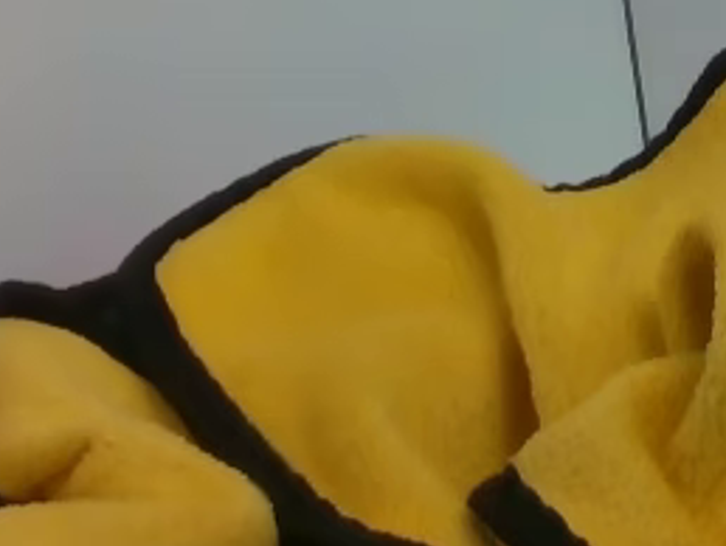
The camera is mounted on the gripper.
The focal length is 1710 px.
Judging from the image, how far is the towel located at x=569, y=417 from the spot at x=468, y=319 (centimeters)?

Estimated: 4.0cm.

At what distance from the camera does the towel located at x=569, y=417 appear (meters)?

Close to 0.285m.

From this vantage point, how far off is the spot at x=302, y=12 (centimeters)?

48.7cm.

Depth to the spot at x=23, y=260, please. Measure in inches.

The camera is 15.9in from the spot at x=23, y=260.

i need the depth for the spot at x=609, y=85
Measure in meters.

0.670m or so.

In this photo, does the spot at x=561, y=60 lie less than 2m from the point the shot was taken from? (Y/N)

Y

